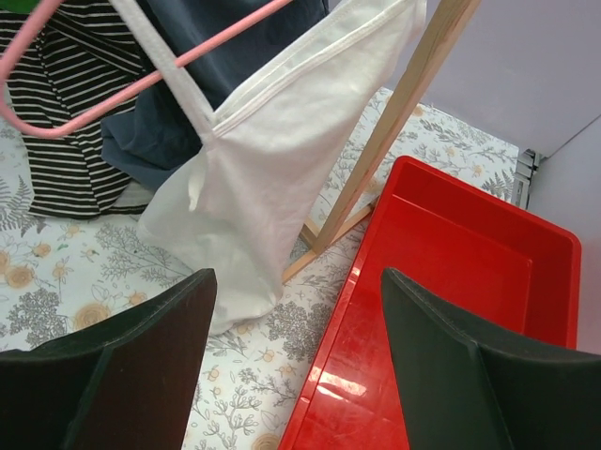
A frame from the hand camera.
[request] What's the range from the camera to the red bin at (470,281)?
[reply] Approximately 55 centimeters.
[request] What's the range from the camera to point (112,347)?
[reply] Approximately 7 centimeters.
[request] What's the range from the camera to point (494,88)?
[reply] Approximately 65 centimeters.
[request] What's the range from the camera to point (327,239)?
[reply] Approximately 46 centimeters.
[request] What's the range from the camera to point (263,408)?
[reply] Approximately 43 centimeters.
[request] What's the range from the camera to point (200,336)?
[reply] Approximately 13 centimeters.
